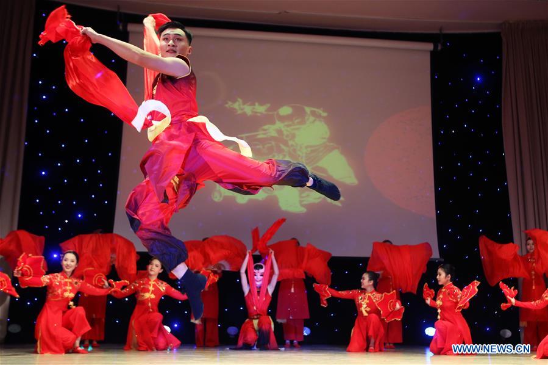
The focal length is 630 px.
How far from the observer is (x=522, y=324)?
5.82 meters

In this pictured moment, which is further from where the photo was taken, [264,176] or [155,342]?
[155,342]

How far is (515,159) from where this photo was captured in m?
6.63

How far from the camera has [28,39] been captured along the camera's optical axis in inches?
245

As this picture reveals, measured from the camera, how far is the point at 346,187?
21.0 ft

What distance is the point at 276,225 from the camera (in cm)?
528

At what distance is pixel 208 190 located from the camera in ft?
20.7

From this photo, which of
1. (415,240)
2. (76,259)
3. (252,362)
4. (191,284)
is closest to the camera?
(191,284)

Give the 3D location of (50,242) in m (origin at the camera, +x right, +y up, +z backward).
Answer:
(-2.13, -0.57, -5.99)

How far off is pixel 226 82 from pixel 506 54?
10.1 feet

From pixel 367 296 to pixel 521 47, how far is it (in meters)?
3.29

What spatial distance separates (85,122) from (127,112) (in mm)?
3700

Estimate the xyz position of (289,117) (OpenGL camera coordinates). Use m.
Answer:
(0.16, 0.67, -6.52)

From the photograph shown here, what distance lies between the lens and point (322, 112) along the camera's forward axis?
6.56 meters

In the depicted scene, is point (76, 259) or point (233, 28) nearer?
point (76, 259)

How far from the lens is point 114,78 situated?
2.83 m

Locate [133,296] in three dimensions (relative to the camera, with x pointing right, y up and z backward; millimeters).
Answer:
(-1387, -1131, -6207)

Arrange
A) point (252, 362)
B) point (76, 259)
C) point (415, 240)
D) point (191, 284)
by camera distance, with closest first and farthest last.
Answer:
point (191, 284) → point (252, 362) → point (76, 259) → point (415, 240)

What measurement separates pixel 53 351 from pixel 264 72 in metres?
3.43

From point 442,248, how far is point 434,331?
3.53 feet

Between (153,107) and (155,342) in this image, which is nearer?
(153,107)

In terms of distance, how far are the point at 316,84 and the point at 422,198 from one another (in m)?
1.61

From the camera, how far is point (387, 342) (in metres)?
5.96
